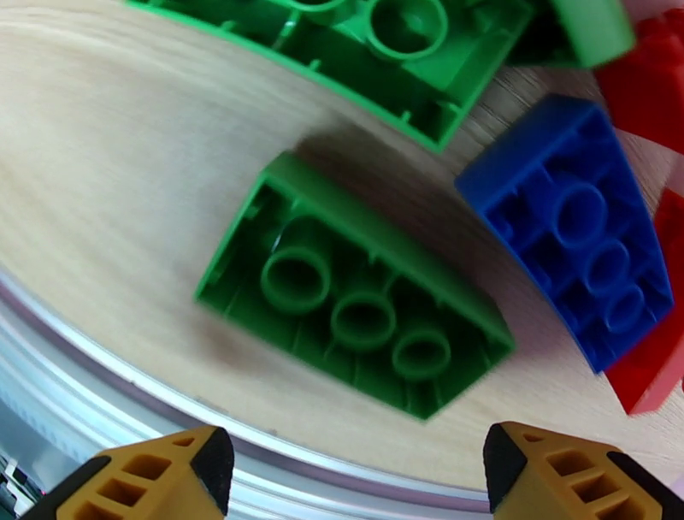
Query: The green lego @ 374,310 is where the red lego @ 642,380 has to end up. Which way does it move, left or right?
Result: left
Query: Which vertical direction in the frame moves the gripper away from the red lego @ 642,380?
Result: down
